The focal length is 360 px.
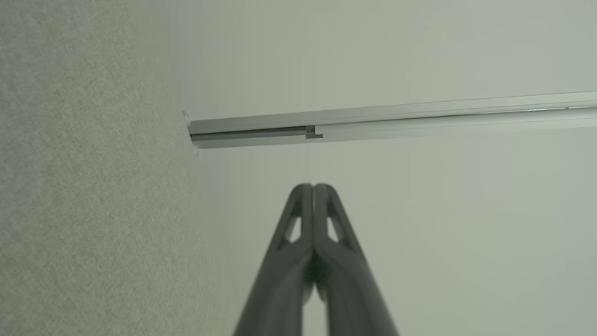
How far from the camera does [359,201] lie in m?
0.808

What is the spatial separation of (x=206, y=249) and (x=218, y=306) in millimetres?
82

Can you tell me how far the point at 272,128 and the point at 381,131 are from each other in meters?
0.225

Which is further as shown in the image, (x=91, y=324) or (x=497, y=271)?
(x=497, y=271)

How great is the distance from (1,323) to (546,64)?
2.663ft

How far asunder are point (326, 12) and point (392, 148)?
297mm

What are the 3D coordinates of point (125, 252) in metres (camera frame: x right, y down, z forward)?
(-0.124, 0.061, 0.269)

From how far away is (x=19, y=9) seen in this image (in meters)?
0.196

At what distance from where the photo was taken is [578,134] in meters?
0.698

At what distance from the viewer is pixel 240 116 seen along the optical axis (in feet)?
2.426

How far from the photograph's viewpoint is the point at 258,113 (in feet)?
2.408

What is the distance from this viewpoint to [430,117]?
71.2 cm

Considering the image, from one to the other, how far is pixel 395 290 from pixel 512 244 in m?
0.304

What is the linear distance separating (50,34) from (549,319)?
117.2 cm

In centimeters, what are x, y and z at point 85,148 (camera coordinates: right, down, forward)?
(-13.5, -1.3, 23.7)

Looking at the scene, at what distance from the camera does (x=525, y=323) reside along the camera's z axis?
923 millimetres

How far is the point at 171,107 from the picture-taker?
392mm

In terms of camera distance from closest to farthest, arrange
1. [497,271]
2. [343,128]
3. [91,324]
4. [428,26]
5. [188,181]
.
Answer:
1. [91,324]
2. [188,181]
3. [428,26]
4. [343,128]
5. [497,271]

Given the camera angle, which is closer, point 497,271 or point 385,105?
point 385,105

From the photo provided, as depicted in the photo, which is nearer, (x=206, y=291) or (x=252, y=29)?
(x=206, y=291)

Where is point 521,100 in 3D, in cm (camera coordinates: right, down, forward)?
(43.3, -13.3, 67.1)

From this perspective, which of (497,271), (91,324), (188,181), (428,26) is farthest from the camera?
(497,271)

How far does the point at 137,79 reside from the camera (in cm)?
31.8
